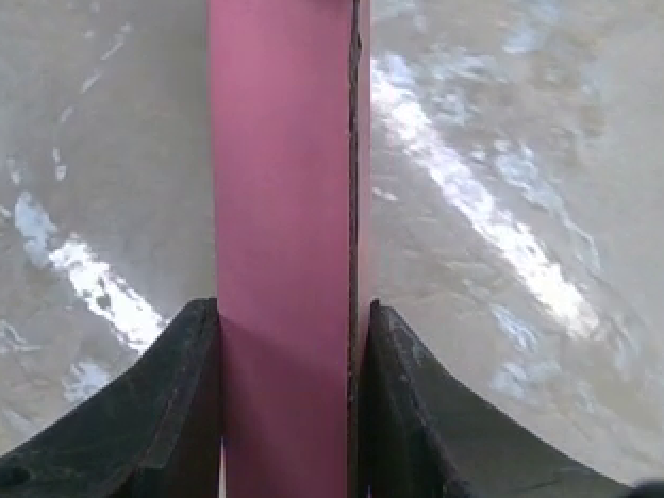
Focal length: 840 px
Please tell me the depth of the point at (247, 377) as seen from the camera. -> 12.8 centimeters
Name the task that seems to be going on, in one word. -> Grasping
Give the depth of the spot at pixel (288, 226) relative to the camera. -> 12.4 centimeters
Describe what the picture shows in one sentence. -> Two dark gripper fingers hold a long pinkish-red box-like object upright over a shiny, mottled grey-beige surface with bright streaks of reflected light.
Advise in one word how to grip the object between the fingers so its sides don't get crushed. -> Gently
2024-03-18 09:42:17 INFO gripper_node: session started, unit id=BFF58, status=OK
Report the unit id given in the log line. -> BFF58
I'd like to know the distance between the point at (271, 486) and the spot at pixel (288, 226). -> 4.0 centimeters
